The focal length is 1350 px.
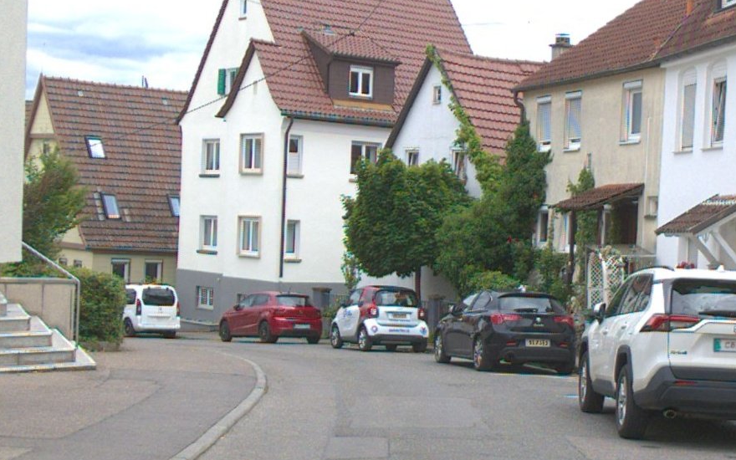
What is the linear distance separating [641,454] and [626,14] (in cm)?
2629

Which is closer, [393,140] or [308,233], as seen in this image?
[393,140]

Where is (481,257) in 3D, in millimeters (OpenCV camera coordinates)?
(2916, 665, 34697)

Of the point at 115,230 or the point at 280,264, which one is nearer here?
the point at 280,264

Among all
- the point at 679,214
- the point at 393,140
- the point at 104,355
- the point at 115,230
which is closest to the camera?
the point at 104,355

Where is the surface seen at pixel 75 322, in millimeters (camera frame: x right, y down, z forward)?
(-4639, 1412, 21864)

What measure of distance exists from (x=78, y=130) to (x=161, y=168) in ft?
12.7

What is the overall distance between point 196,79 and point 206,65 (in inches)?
27.8

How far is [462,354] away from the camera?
25.2m

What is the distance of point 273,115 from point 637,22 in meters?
17.0

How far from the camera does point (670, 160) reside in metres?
28.4

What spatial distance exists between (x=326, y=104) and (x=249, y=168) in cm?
354

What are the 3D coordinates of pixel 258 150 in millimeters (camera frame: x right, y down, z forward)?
(-3909, -2721, 49299)

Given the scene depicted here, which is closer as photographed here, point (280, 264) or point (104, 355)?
point (104, 355)

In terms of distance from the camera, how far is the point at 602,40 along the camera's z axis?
1380 inches

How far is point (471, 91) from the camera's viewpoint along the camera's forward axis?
4072 centimetres

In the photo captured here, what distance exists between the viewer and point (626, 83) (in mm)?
30495

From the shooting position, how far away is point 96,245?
56.5 meters

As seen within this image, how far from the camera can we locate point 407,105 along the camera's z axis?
42.3m

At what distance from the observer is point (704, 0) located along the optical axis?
29.2 meters

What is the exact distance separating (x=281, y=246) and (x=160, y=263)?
12.3m

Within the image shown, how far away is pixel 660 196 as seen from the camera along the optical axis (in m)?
28.9

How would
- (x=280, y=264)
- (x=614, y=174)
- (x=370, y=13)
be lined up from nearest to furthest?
(x=614, y=174) → (x=280, y=264) → (x=370, y=13)
